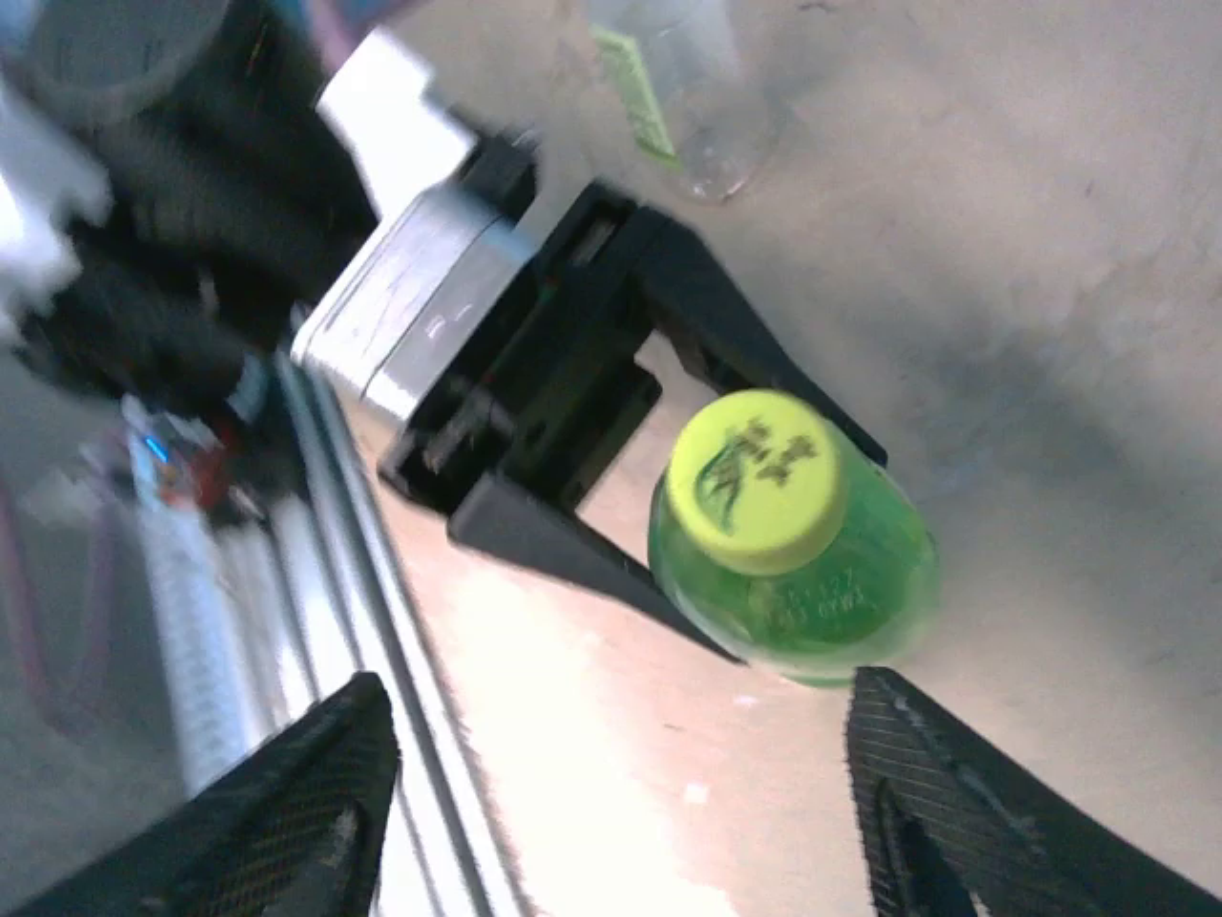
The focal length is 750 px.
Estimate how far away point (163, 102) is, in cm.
16.1
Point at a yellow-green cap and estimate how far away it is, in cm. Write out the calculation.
Location: (755, 482)
Endpoints: (757, 390), (757, 574)
Span in pixels = 574 - 390 = 184 px
Actual span ≈ 3.2 cm
Depth = focal length · actual span / span in pixels = 750 · 3.2 / 184 = 13.0 cm
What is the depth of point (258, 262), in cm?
20.0
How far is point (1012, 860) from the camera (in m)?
0.06
